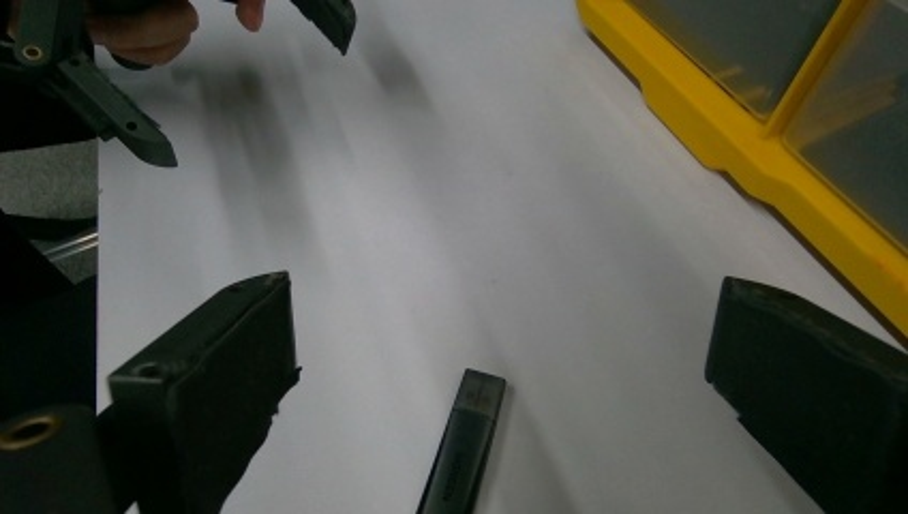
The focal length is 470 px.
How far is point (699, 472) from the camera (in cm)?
15.5
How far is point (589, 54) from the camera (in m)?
0.267
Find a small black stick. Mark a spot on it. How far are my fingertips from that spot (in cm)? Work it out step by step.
Where the fingertips would meet: pixel (490, 284), depth ≈ 11.2 cm
Small black stick: pixel (461, 440), depth ≈ 16.1 cm
Forward = object depth - fingertip depth = 16.1 - 11.2 = 4.9 cm
Right of the fingertips ≈ -0.6 cm
Down from the fingertips ≈ 5.7 cm
Distance = √(forward² + right² + down²) = √(4.9² + (-0.6)² + 5.7²) = 7.5 cm
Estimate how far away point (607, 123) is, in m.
0.239
